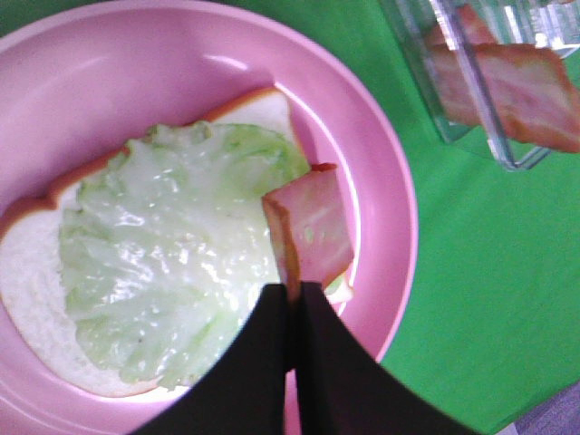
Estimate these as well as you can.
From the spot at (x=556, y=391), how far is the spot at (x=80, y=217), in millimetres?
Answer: I'd say 351 millimetres.
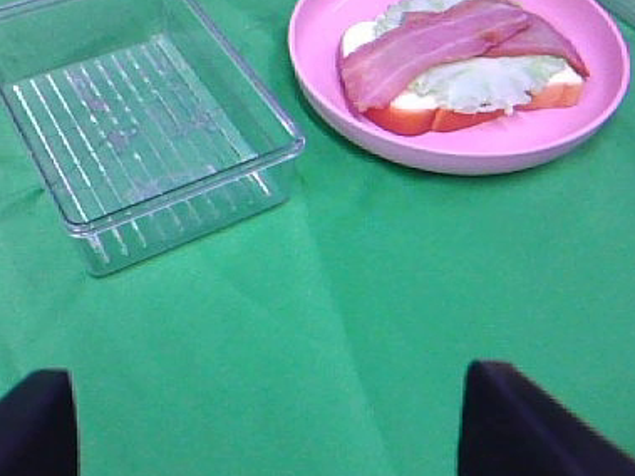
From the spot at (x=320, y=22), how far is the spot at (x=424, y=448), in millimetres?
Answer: I'd say 297 millimetres.
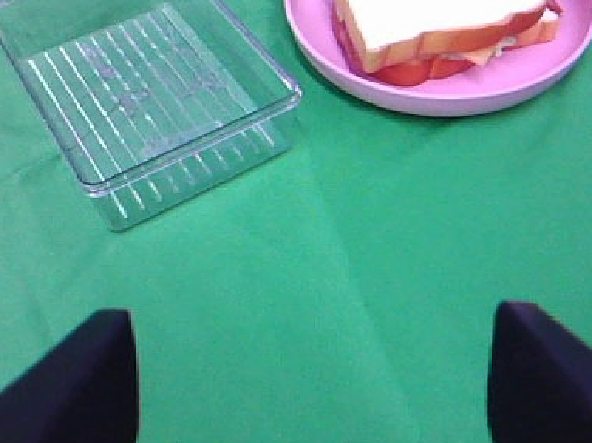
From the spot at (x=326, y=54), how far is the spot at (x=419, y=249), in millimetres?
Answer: I'd say 160 millimetres.
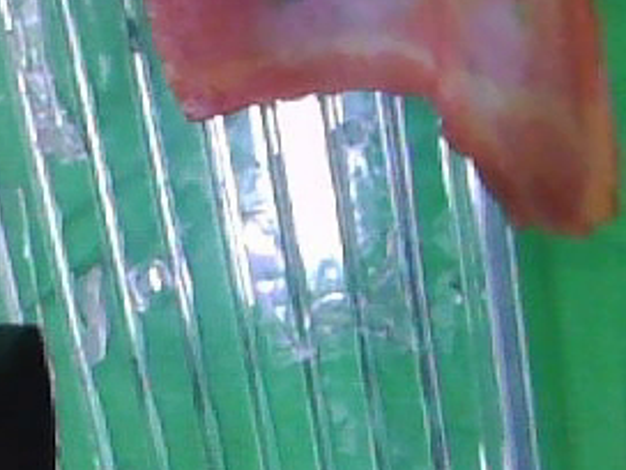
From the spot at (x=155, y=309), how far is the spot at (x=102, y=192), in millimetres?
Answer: I'd say 25 millimetres.
